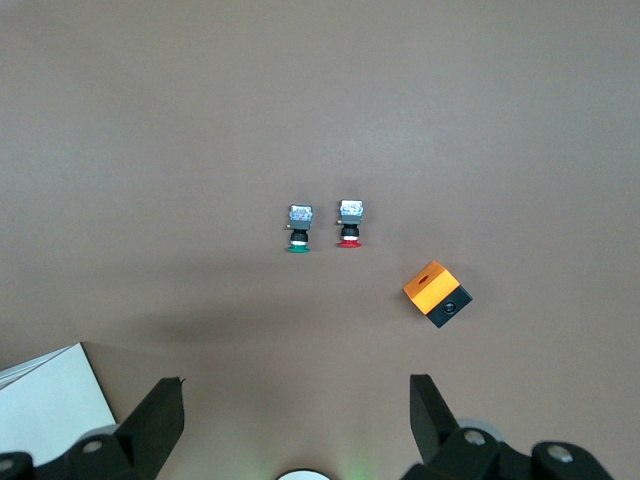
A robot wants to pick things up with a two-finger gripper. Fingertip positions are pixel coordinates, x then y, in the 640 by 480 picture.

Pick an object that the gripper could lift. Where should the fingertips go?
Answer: [[416, 312], [458, 275]]

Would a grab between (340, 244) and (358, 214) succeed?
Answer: No

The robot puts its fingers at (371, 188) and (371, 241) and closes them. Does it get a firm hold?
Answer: No

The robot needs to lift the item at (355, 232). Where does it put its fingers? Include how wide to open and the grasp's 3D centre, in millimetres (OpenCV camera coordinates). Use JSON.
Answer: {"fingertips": [[335, 222], [366, 223]], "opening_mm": 51, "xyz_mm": [48, -30, 652]}

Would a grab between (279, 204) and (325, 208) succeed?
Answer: Yes

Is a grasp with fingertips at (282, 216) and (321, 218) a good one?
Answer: Yes

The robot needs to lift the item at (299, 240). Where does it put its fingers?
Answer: [[285, 227], [315, 229]]

